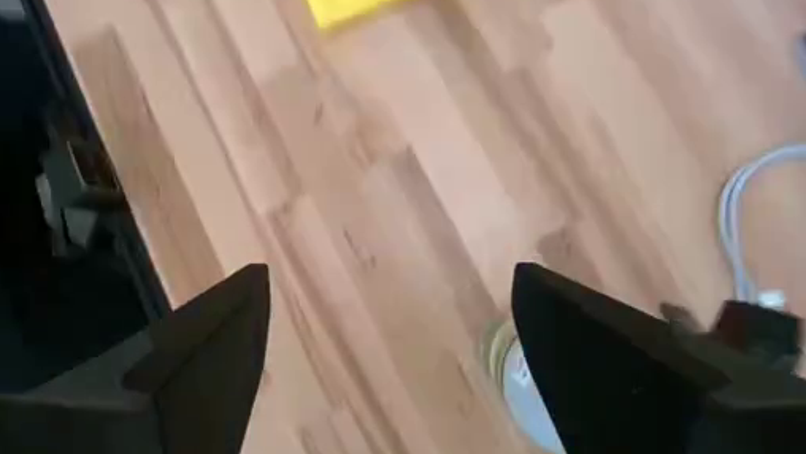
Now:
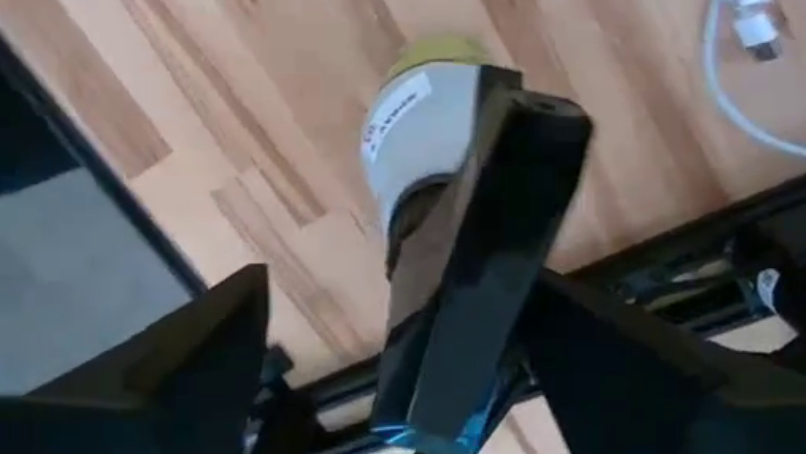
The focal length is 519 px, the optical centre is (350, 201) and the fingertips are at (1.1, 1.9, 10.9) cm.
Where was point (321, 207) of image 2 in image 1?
[405, 453]
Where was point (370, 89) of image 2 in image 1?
[464, 349]
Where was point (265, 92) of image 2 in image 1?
[372, 343]
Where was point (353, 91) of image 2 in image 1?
[448, 347]
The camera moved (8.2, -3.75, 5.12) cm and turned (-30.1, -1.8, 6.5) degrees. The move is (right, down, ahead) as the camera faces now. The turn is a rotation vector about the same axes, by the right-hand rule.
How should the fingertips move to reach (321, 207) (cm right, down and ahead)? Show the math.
Same point in image 1: (405, 453)
Lens distortion: small
With the camera's turn undone = (405, 453) rotated by (30.1, 1.8, -6.5) degrees = (427, 156)
Shift in x = 427 - 321 = 106 px
Pixels from centre = 427 - 350 = 77 px
Depth = (focal length * move right - pixels from centre * move ahead) / shift = (519 * 8.2 - 77 * 5.12) / 106 = (4255.8 - 394.24) / 106 = 3861.56 / 106 = 36.4 cm
Right of the camera = (x - centre x) * depth / focal length = (321 - 350) * 36.4 / 519 = -2.0 cm
Down from the camera = (y - centre y) * depth / focal length = (207 - 201) * 36.4 / 519 = 0.4 cm
Offset = (right, down, depth) - fingertips = (-2.0, 0.4, 36.4) - (1.1, 1.9, 10.9) = (-3.1, -1.5, 25.5) cm
Is that point where the fingertips would close? no
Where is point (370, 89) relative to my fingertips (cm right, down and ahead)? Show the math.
Same point in image 1: (464, 349)
Lens distortion: small
With the camera's turn undone = (464, 349) rotated by (30.1, 1.8, -6.5) degrees = (482, 55)
Shift in x = 482 - 370 = 112 px
Pixels from centre = 482 - 350 = 132 px
Depth = (focal length * move right - pixels from centre * move ahead) / shift = (519 * 8.2 - 132 * 5.12) / 112 = (4255.8 - 675.84) / 112 = 3579.96 / 112 = 32.0 cm
Right of the camera = (x - centre x) * depth / focal length = (370 - 350) * 32.0 / 519 = 1.2 cm
Down from the camera = (y - centre y) * depth / focal length = (89 - 201) * 32.0 / 519 = -6.9 cm
Offset = (right, down, depth) - fingertips = (1.2, -6.9, 32.0) - (1.1, 1.9, 10.9) = (0.1, -8.8, 21.1) cm
Is that point where the fingertips would close? no
